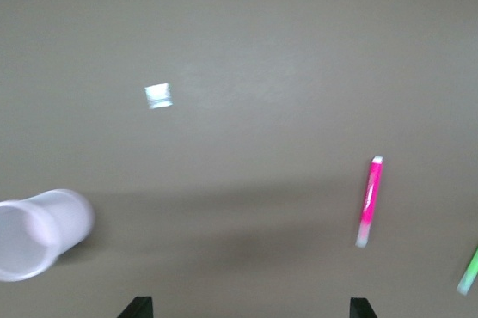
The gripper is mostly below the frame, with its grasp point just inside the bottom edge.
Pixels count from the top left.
Tell me whether the marker near (367, 214) sits left of the fingers. -> no
How far does the TCP still need to travel forward to reach the level of the cup? (Unit: mm) Roughly is fine. Digits only. -> 271
In the direction the fingers point, how far is the marker near (367, 214) ahead of the jaws? (Unit: mm) Roughly is fine. Digits only. -> 325
Is the cup left or right of the gripper, and by how much? (Unit: mm) Roughly is fine. -> left: 310
